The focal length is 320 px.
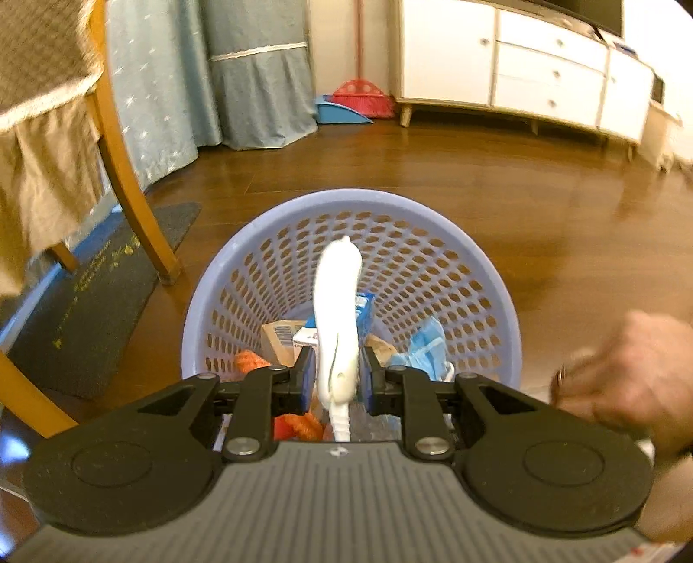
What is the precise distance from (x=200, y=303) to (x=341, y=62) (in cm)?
128.6

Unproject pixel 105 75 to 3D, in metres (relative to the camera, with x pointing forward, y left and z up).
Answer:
(0.291, 0.334, 0.281)

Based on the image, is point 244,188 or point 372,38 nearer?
point 244,188

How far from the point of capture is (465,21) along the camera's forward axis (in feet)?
2.646

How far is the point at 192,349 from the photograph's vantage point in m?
0.180

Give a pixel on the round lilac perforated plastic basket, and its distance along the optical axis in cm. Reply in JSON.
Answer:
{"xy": [433, 260], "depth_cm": 24.9}

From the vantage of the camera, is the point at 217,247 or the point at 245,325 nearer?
the point at 245,325

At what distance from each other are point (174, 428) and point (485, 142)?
1.282m

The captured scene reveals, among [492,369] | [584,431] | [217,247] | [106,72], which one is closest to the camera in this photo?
[584,431]

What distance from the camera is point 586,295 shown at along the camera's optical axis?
494 mm

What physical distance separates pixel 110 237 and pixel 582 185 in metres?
1.467

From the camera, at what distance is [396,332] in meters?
0.324

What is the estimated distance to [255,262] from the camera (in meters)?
0.225

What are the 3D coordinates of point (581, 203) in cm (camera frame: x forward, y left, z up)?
(74.8, -71.4, 21.2)

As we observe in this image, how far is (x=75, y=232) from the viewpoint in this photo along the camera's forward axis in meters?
0.590

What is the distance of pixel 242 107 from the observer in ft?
3.048

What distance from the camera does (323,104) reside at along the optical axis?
112.3 centimetres

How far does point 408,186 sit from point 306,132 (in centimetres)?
52.5
